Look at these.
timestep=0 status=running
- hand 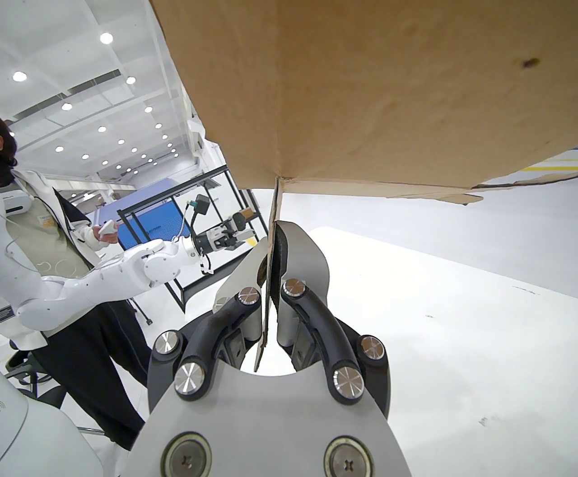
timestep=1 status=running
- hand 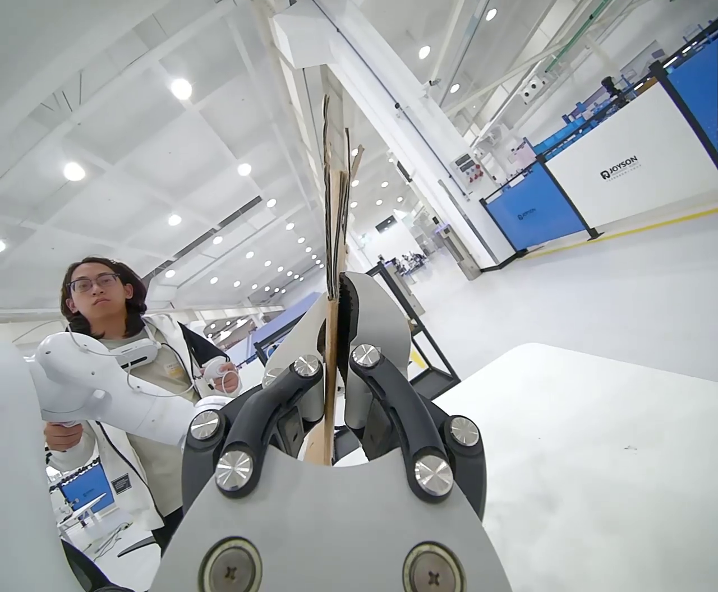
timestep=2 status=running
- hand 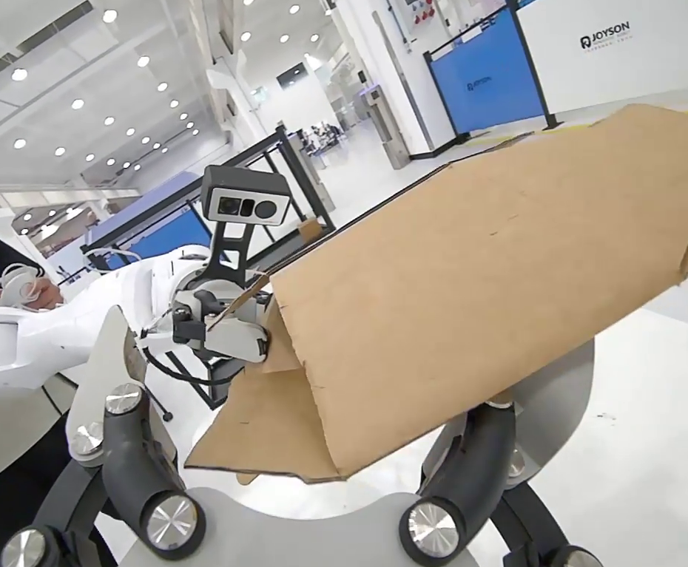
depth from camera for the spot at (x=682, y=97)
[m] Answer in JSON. {"estimate_m": 2.369}
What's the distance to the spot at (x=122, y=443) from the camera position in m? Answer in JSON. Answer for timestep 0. {"estimate_m": 0.814}
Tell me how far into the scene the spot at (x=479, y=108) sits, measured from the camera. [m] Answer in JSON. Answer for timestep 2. {"estimate_m": 3.834}
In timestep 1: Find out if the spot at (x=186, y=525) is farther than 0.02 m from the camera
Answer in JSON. {"estimate": true}
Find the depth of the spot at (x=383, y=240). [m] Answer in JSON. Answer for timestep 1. {"estimate_m": 5.311}
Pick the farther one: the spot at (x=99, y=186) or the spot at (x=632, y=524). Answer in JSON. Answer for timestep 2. {"estimate": "spot at (x=99, y=186)"}
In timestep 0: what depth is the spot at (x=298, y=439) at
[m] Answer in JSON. {"estimate_m": 0.050}
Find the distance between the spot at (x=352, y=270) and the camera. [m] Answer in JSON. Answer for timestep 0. {"estimate_m": 0.533}
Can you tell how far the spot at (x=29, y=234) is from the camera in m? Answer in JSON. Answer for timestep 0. {"estimate_m": 0.626}
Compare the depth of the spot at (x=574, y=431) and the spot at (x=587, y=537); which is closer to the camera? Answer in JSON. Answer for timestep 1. {"estimate": "spot at (x=587, y=537)"}
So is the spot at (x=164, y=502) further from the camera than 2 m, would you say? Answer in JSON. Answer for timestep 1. {"estimate": false}
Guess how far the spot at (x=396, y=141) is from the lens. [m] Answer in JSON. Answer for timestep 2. {"estimate_m": 4.558}
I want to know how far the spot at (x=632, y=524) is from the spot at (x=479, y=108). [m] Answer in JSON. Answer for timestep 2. {"estimate_m": 4.282}
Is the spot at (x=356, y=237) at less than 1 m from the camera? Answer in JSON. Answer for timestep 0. {"estimate": true}
